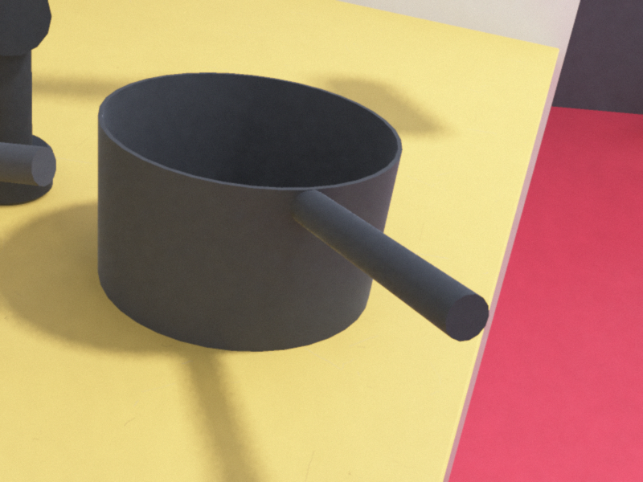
Work out which of the surface at column 588, row 345 and the pot at column 252, row 237 is closer to the camera.

The pot at column 252, row 237.

Looking at this photo, what's the depth of the surface at column 353, row 91?

1049 mm.

Give an estimate of the distance between the surface at column 552, row 264 and the pot at column 252, row 237.

2222 mm.

Please report the distance between the lens and the surface at column 250, row 141.

713 mm.

The surface at column 105, row 240 is how far from the camera?

590 mm.

Estimate how far from the lens the surface at column 552, row 264 is.

2639 mm.

